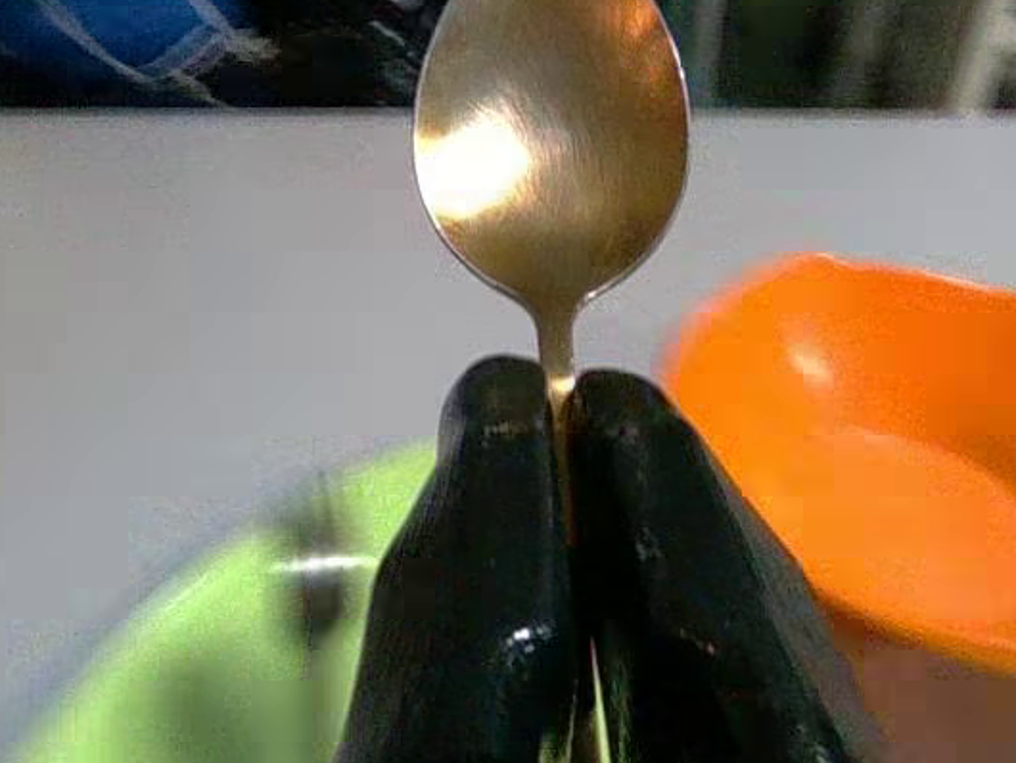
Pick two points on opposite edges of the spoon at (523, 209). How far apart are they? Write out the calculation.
True span ≈ 3.7 cm
Edges: (418, 175), (650, 250)
Span in pixels = sqrt((650 - 418)^2 + (250 - 175)^2) = 244 px
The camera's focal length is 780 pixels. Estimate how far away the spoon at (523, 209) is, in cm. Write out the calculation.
Distance = focal length * true span / span in pixels = 780 * 3.7 / 244 = 11.8 cm
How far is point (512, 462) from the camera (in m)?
0.074
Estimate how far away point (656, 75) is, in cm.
12.0
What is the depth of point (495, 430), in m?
0.079
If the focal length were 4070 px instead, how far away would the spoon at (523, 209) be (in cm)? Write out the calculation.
Distance = focal length * true span / span in pixels = 4070 * 3.7 / 244 = 61.7 cm
